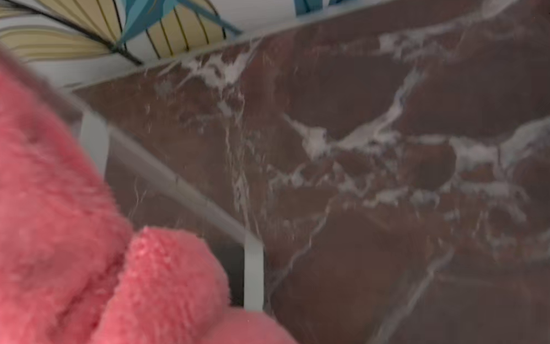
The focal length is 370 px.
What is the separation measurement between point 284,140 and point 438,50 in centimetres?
10.6

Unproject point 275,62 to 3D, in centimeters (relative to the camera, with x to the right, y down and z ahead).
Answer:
(-0.2, -8.1, 30.7)

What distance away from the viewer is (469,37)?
10.71 inches

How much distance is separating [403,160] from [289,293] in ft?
0.33

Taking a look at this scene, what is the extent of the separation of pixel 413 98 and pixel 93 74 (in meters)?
0.32

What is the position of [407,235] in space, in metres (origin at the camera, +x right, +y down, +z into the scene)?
(0.070, 0.033, 0.238)

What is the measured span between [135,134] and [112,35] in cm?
10.0

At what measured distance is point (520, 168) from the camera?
23.8 centimetres

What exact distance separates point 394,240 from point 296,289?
62 millimetres

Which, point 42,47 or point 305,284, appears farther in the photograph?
point 42,47

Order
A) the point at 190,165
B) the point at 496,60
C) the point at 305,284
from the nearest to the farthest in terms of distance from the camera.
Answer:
the point at 305,284 → the point at 496,60 → the point at 190,165

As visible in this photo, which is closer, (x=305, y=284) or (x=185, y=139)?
(x=305, y=284)

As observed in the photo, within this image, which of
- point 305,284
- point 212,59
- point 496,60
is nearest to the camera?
point 305,284

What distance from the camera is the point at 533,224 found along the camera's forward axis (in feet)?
0.75

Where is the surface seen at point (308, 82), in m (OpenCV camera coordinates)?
(0.022, -0.062, 0.292)

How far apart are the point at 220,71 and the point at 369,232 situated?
169 millimetres

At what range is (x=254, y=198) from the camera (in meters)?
0.27

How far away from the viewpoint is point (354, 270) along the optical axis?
0.24m

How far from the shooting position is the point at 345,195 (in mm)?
255

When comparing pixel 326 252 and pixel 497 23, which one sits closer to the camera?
pixel 326 252

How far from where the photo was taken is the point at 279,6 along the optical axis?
1.091 ft

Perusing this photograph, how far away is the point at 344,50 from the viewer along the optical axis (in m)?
0.29

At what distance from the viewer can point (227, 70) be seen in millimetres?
318
